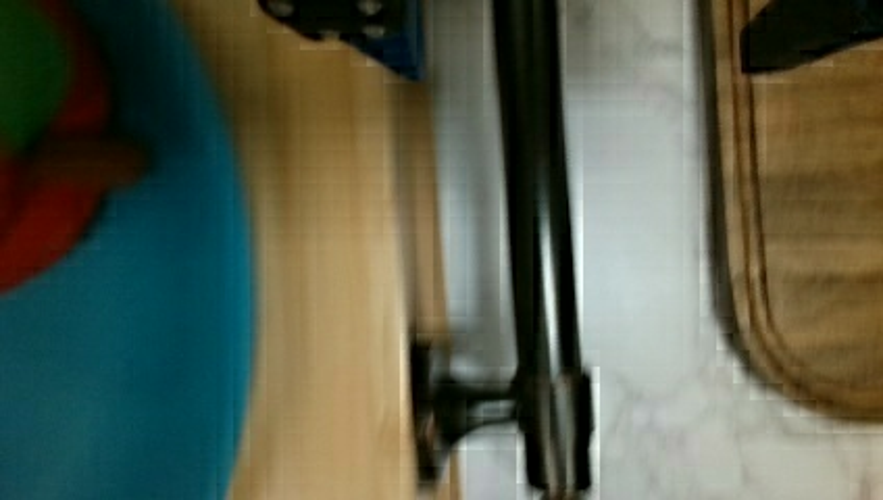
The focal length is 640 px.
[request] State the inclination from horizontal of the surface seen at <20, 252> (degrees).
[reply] 90°
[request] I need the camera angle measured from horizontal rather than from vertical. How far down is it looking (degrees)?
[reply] 85°
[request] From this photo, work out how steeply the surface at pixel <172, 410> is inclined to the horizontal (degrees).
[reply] 24°
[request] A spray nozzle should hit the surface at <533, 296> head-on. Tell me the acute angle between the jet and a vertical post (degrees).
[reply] 21°
